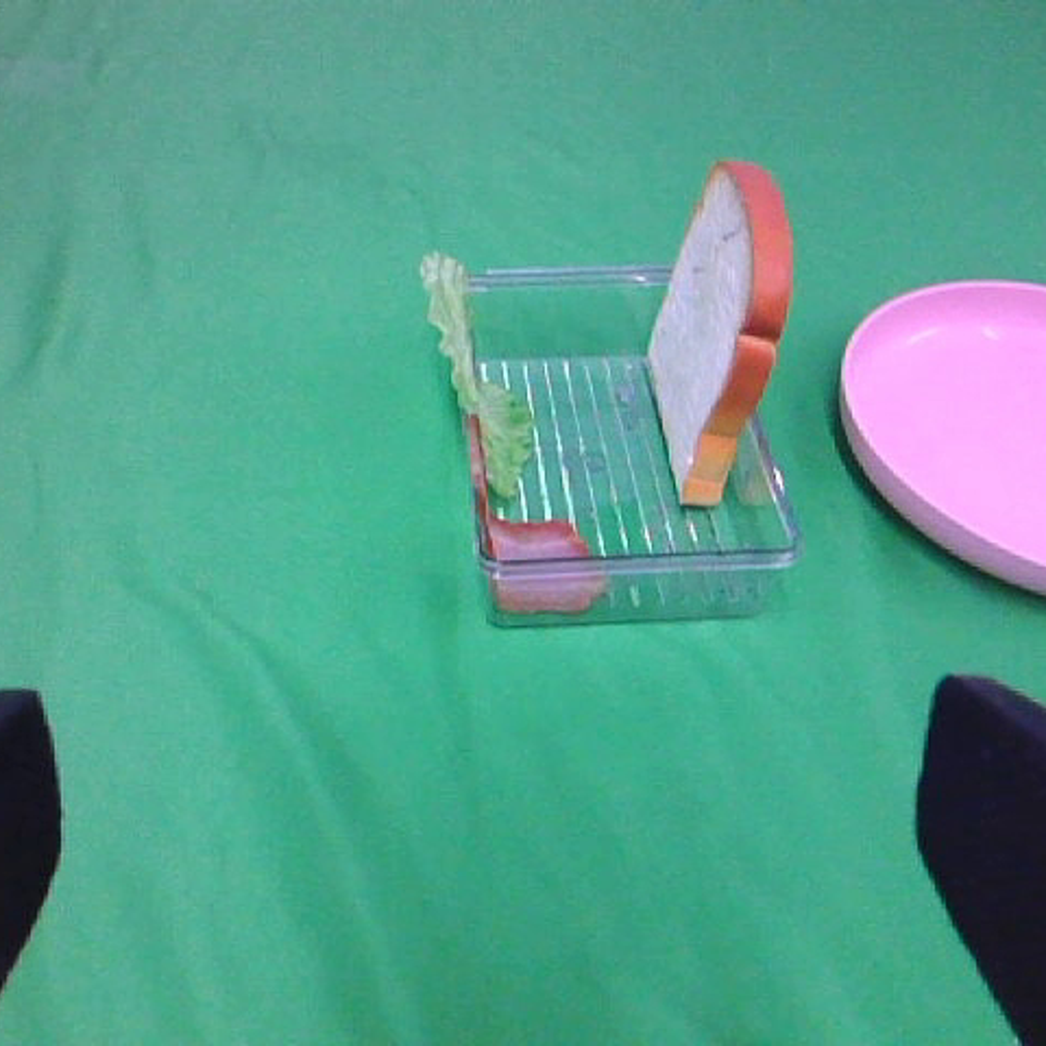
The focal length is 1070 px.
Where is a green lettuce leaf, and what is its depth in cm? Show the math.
Pixel: (504, 419)
Edges: (437, 253), (519, 474)
Size in pixels = sqrt((519 - 437)^2 + (474 - 253)^2) = 236 px
Actual size ≈ 11.2 cm
Distance from the camera = focal length * actual size / size in pixels = 1070 * 11.2 / 236 = 50.8 cm
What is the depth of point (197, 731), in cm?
42.4
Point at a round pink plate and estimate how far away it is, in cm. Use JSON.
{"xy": [1018, 412], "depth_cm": 55.7}
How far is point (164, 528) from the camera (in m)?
0.492
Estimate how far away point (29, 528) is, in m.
0.488
